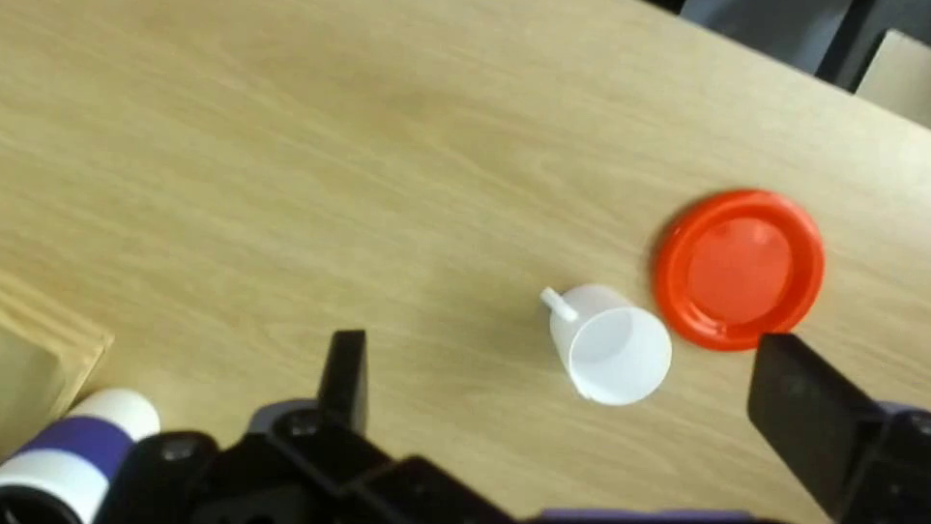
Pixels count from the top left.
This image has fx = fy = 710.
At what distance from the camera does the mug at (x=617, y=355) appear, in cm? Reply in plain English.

In this image, the depth of the mug at (x=617, y=355) is roughly 50.6 cm.

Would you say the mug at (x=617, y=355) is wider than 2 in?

Yes.

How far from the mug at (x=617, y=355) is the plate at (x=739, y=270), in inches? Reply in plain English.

The 3D distance between the plate at (x=739, y=270) and the mug at (x=617, y=355) comes to 5.7 in.

